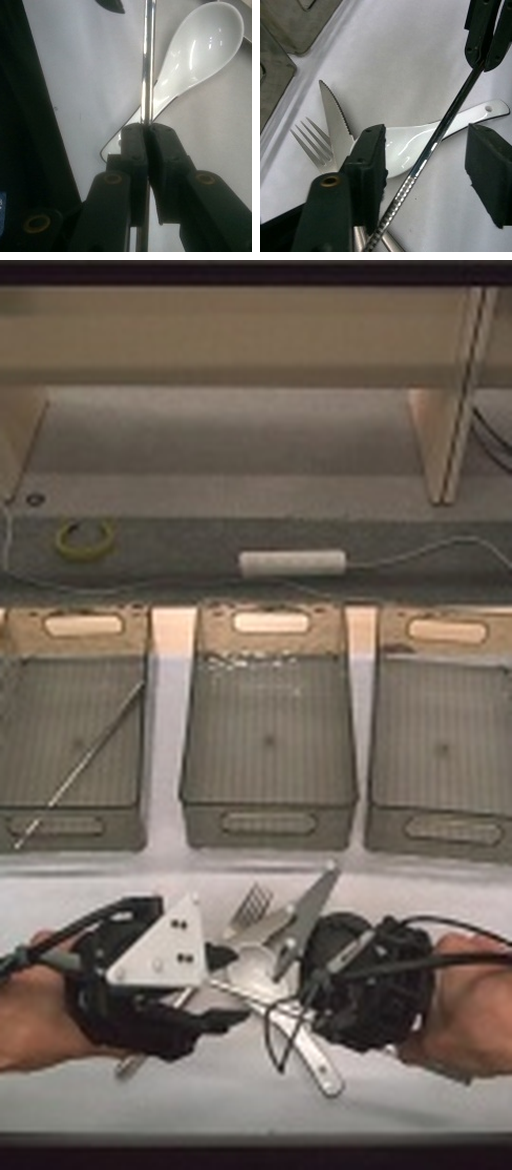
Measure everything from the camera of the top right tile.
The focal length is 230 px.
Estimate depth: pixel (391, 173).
The depth is 17.8 centimetres.
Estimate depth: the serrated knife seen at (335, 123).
The depth is 20.0 centimetres.
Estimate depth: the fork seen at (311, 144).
The depth is 21.1 centimetres.
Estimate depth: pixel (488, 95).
The depth is 19.5 centimetres.
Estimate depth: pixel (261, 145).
The depth is 22.3 centimetres.
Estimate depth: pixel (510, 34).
The depth is 11.0 centimetres.
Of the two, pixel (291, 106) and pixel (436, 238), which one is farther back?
I'd go with pixel (291, 106).
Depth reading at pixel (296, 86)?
About 24.8 centimetres.
